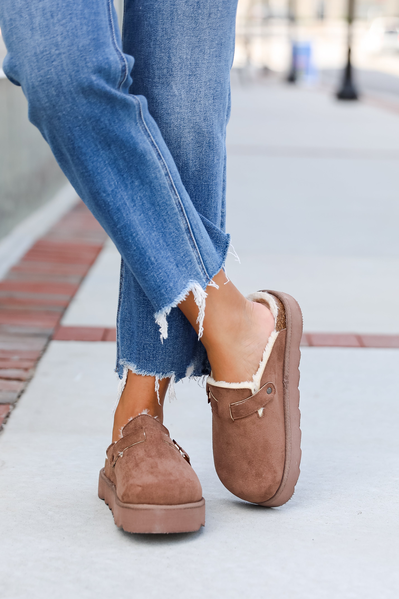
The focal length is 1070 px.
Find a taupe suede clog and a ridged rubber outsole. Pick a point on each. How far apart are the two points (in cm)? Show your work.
Taupe suede clog: at (262, 415), depth ≈ 121.8 cm
Ridged rubber outsole: at (289, 399), depth ≈ 124.6 cm
Gap in the image plane ≈ 3.7 cm
Depth gap = 124.6 - 121.8 = 2.8 cm
Total distance = √(gap in the image plane² + depth gap²) = √(3.7² + 2.8²) = 4.6 cm
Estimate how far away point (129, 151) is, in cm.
110.5
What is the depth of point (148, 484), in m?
1.155
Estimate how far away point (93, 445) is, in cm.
143.1
